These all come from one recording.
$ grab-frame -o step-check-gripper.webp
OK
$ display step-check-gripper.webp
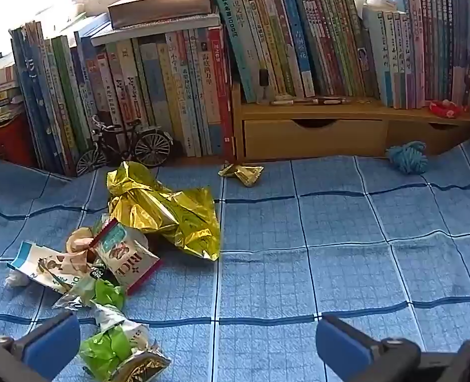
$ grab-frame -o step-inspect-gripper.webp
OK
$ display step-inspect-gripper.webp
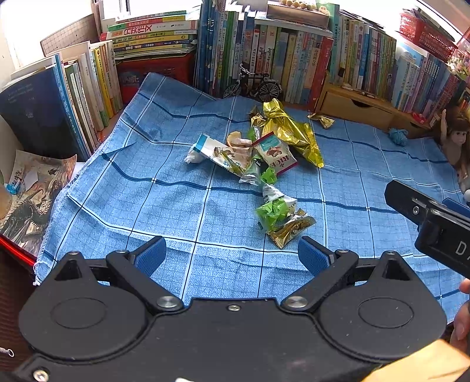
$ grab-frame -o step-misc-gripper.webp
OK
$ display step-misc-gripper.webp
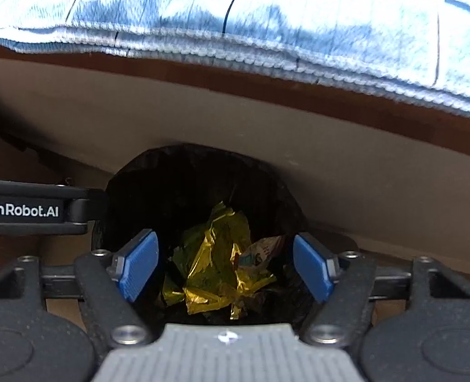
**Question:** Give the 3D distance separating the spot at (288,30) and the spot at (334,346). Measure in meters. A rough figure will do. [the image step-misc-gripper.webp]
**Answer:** Around 0.14 m.

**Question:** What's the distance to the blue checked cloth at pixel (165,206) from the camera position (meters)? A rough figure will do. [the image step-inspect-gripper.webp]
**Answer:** Around 0.37 m.

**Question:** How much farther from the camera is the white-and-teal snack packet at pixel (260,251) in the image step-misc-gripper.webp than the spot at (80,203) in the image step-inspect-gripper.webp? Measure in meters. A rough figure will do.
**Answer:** 0.19 m.

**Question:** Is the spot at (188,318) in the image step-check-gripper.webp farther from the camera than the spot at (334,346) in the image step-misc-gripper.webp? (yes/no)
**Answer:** Yes.

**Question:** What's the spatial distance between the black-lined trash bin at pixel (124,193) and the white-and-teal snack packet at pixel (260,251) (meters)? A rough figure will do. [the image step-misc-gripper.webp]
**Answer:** Around 0.21 m.

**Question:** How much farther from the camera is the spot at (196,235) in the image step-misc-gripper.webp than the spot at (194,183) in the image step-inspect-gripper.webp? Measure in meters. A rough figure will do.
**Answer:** 0.13 m.

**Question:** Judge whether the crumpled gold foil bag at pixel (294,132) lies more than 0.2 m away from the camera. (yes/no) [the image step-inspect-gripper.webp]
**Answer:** Yes.

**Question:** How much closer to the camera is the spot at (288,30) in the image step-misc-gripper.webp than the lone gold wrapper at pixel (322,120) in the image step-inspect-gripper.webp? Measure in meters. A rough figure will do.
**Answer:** 0.39 m.

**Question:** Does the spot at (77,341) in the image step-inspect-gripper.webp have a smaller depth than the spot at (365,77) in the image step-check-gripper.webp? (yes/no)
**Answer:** Yes.

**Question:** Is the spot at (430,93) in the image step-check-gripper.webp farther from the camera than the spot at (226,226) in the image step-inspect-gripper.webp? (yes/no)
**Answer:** Yes.

